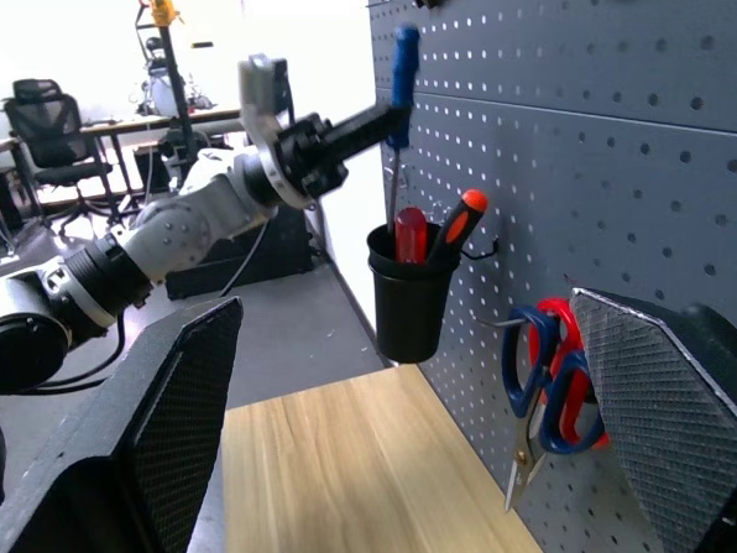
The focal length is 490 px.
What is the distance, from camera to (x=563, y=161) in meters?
0.321

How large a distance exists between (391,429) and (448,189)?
1.007 feet

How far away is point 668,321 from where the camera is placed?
0.253 ft

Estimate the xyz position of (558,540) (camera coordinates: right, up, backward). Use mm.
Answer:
(169, -235, -432)

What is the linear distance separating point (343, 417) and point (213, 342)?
0.589 meters

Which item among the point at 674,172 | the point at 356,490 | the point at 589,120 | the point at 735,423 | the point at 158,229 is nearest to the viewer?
the point at 735,423

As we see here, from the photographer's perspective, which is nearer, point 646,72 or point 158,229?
point 646,72

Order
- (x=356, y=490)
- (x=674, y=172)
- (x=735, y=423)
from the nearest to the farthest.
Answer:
1. (x=735, y=423)
2. (x=674, y=172)
3. (x=356, y=490)

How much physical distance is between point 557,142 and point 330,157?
0.538ft

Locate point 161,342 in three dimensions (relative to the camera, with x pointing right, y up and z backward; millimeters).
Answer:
(-32, -10, -75)

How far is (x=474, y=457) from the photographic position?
55.7 centimetres

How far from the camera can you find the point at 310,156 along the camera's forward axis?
373 mm

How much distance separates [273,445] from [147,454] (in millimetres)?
586

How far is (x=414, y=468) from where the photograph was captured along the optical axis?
1.816ft

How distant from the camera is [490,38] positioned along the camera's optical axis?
0.368 m

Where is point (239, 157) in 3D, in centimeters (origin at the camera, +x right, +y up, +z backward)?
(-10.5, 9.6, -39.3)

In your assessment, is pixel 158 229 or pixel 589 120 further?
pixel 158 229

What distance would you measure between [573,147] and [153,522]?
31.4 cm

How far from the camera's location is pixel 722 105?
0.701 feet

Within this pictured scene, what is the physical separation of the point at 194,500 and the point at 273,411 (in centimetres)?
62.5

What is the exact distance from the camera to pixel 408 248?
0.390m

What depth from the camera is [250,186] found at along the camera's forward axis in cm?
39.0

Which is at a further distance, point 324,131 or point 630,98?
point 324,131
